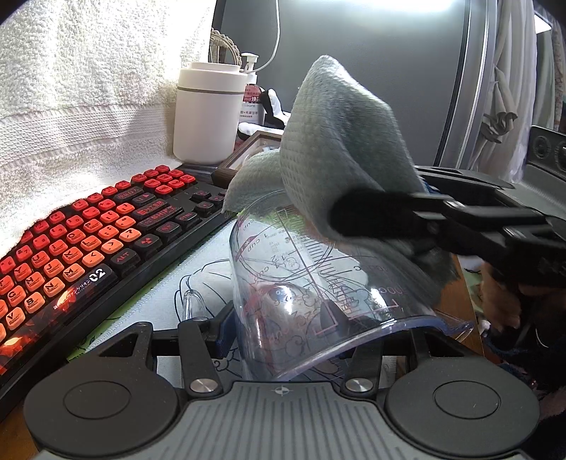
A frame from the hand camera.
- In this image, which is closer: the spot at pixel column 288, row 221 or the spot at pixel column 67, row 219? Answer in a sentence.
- The spot at pixel column 288, row 221 is closest.
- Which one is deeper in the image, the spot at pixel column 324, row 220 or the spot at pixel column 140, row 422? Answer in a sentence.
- The spot at pixel column 324, row 220 is further.
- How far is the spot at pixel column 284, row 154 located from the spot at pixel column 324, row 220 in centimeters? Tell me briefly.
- Roughly 3.4 cm.
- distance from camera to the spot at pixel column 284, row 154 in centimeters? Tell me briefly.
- 11.1 cm, roughly.
